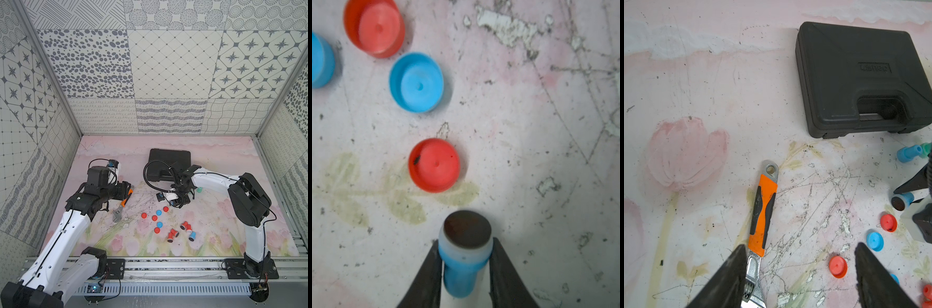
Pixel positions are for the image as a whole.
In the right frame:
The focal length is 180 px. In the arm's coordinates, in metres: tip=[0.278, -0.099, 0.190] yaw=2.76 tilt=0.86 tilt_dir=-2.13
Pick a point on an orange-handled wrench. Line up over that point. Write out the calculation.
Orange-handled wrench: at (763, 216)
Where the gripper would land: (776, 237)
Offset right in the image ≈ -0.022 m
Offset up in the image ≈ 0.027 m
Image right, in the arm's axes = (cos(yaw), sin(yaw)) = (cos(2.76), sin(2.76)) = (-0.928, 0.372)
Image up, in the arm's axes = (-sin(yaw), cos(yaw)) = (-0.372, -0.928)
Move = offset right * image right + offset up * image up = -0.022 * (-0.928, 0.372) + 0.027 * (-0.372, -0.928) = (0.010, -0.033) m
Goal = tip + move = (0.278, -0.099) + (0.010, -0.033) = (0.288, -0.132) m
Distance to move = sqrt(0.010^2 + (-0.033)^2) = 0.034 m
Lined up already (within 0.02 m)? 0.034 >= 0.02, so no
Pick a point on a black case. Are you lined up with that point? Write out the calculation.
Black case: at (858, 80)
Where the gripper would land: (776, 237)
Offset right in the image ≈ 0.116 m
Offset up in the image ≈ 0.222 m
Image right, in the arm's axes = (cos(yaw), sin(yaw)) = (cos(2.76), sin(2.76)) = (-0.928, 0.372)
Image up, in the arm's axes = (-sin(yaw), cos(yaw)) = (-0.372, -0.928)
Move = offset right * image right + offset up * image up = 0.116 * (-0.928, 0.372) + 0.222 * (-0.372, -0.928) = (-0.190, -0.163) m
Goal = tip + move = (0.278, -0.099) + (-0.190, -0.163) = (0.088, -0.262) m
Distance to move = sqrt((-0.190)^2 + (-0.163)^2) = 0.250 m
Lined up (within 0.02 m)? 0.250 >= 0.02, so no
